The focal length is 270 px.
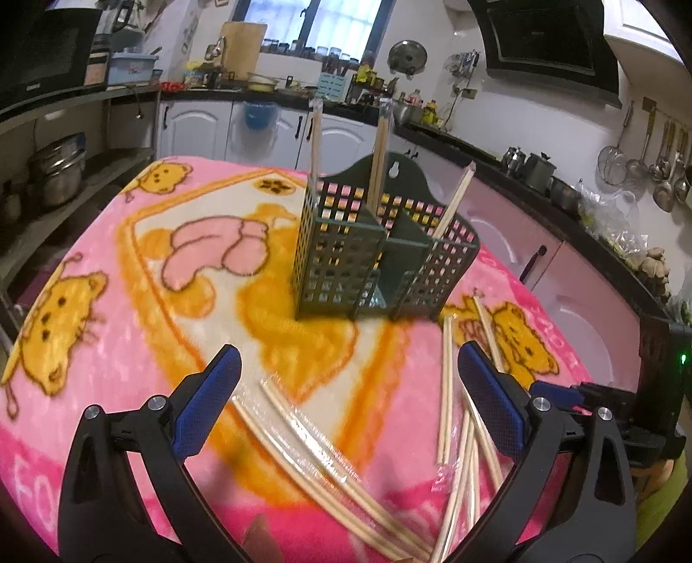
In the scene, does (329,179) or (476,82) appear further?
(476,82)

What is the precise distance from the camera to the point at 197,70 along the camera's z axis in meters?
1.099

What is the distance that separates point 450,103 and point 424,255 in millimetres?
1869

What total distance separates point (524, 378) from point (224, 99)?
1.548 meters

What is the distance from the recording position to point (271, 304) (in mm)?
262

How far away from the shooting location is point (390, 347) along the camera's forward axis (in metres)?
0.260

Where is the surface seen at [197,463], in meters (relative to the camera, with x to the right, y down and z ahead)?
(-0.099, 0.125, 0.124)

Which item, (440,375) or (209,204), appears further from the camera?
(209,204)

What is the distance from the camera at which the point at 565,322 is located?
0.414 metres

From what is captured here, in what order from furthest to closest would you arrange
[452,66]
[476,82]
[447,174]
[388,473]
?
1. [452,66]
2. [476,82]
3. [447,174]
4. [388,473]

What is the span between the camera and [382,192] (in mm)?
260

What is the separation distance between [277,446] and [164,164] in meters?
0.606

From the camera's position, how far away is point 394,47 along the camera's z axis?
1.400 m

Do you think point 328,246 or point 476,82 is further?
point 476,82

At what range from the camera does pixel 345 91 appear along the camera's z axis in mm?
1579

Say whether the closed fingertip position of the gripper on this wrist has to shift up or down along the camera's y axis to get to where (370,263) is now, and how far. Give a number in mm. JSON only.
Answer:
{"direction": "up", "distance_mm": 45}

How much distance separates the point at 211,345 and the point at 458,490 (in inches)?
9.37

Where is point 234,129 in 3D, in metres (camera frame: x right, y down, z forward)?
(-0.584, -0.766, 1.161)

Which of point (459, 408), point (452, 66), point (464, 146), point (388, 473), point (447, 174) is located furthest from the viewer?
point (452, 66)

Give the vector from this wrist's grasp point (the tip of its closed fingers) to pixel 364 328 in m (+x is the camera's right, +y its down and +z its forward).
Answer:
(0.020, 0.020, 0.140)

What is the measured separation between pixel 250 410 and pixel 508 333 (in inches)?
13.75

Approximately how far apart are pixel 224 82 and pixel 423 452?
201.2cm

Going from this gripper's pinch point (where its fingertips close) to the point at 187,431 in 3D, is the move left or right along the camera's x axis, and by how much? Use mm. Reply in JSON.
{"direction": "left", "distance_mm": 47}

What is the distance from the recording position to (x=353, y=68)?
151.9cm

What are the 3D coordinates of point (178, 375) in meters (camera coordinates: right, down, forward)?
(-0.132, 0.079, 0.170)

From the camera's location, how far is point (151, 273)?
0.792 ft

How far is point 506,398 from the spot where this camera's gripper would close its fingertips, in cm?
8.2
